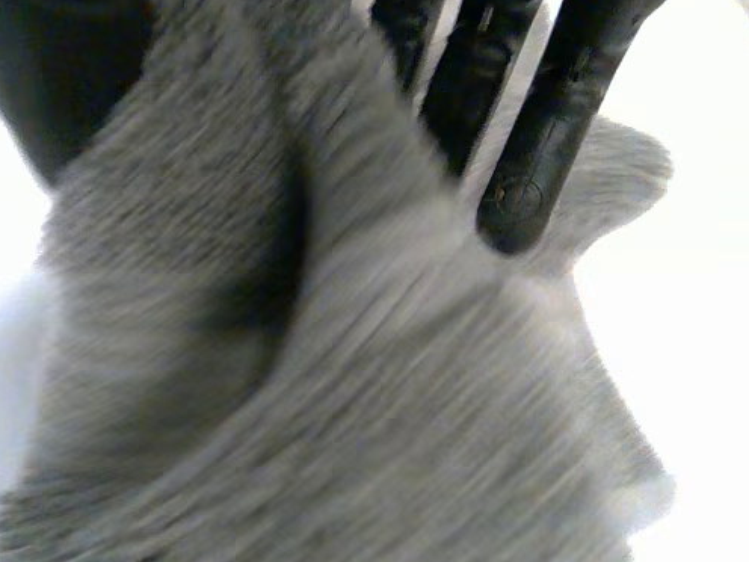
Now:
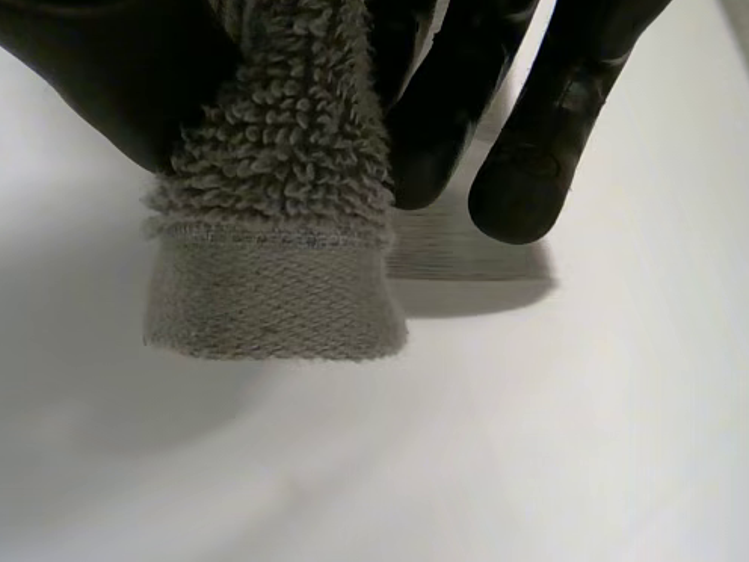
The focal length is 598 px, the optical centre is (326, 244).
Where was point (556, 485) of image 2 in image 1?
out of view
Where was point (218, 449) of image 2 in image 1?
out of view
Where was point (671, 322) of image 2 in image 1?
out of view
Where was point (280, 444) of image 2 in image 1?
out of view
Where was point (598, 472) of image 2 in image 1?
out of view
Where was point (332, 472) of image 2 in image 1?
out of view
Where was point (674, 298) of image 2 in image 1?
out of view
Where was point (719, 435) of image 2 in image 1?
out of view
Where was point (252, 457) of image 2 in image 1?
out of view
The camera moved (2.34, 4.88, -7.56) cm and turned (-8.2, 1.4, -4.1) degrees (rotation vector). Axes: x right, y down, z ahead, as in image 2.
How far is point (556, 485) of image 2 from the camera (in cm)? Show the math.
In image 1: out of view, so can't triangulate
Depth ≈ 30.3 cm
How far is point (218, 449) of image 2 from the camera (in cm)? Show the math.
In image 1: out of view, so can't triangulate
Depth ≈ 21.3 cm
